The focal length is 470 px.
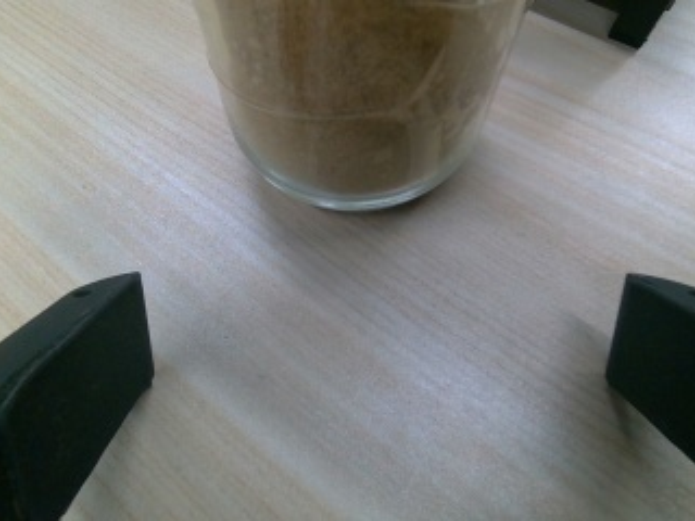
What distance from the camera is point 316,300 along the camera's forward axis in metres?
0.135

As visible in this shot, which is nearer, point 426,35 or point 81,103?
point 426,35

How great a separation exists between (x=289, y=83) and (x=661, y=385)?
0.300 ft

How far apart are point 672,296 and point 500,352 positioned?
0.170 ft

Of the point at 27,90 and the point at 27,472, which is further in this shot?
the point at 27,90

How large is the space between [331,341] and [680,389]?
0.078 m

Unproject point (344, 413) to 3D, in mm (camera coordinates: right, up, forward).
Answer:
(-1, -39, 120)

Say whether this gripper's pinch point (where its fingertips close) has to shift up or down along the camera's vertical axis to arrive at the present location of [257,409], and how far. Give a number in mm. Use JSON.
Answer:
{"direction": "down", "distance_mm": 32}

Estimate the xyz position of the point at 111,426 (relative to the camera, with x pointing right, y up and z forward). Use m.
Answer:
(-0.042, -0.030, 0.083)

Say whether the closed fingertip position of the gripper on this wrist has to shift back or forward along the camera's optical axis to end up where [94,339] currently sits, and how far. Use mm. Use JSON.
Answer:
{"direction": "back", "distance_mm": 36}

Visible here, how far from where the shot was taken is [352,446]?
0.117 m

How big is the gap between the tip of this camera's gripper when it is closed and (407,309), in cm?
2.5

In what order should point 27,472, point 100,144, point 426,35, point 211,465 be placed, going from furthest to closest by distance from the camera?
1. point 100,144
2. point 211,465
3. point 426,35
4. point 27,472

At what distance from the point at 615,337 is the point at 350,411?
0.207 feet

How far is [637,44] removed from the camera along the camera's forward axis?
0.183 meters

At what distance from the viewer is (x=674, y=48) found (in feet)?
0.607

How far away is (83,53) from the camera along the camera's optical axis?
18.0cm

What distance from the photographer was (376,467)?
4.52 inches

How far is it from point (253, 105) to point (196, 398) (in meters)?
0.075

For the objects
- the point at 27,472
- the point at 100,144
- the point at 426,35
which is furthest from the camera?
the point at 100,144

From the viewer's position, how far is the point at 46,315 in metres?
0.075

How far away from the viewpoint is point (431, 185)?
5.30 inches

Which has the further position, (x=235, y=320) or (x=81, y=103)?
(x=81, y=103)

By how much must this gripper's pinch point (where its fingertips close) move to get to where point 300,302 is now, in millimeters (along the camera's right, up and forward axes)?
(-19, -6, 22)

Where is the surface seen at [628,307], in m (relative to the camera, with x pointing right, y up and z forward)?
(0.054, -0.009, 0.092)

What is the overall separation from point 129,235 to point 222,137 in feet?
0.151

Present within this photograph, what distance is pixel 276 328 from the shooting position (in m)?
0.131
